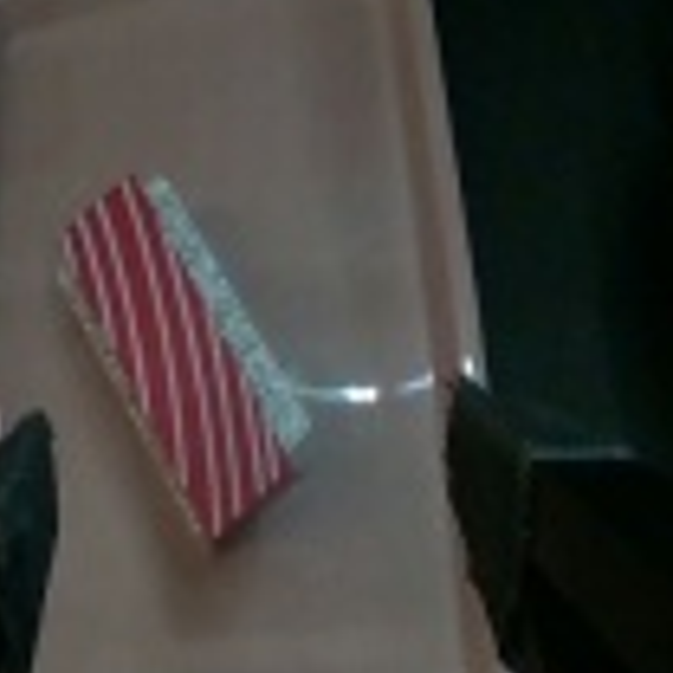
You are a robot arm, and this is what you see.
Which is the far one, the point at (216, 417) or the surface at (307, 236)? -> surface at (307, 236)
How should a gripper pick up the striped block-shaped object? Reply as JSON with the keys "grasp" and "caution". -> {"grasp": "Turn the gripper to line up with the tilted object, then close the fingers across its narrower width near the middle.", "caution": "Use a gentle grip, since it isn't clear how firm the object is."}
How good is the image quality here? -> The image is dim and blurry, with little fine detail visible.
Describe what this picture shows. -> A red block-like object with pale stripes lies at an angle on a dull pinkish-brown surface, with dark gripper fingers at the left and right edges.
